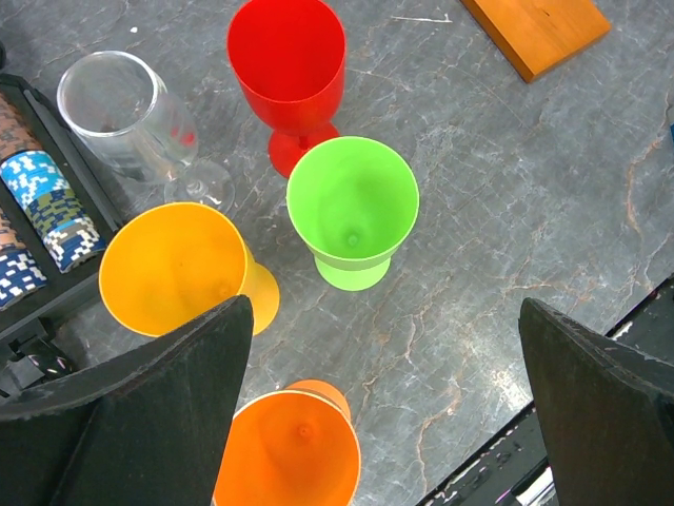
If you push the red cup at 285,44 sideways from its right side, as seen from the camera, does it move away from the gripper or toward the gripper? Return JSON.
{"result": "away from the gripper"}
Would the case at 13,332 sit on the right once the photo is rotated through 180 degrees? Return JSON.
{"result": "yes"}
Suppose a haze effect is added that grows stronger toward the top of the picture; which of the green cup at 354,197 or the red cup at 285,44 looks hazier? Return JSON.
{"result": "the red cup"}
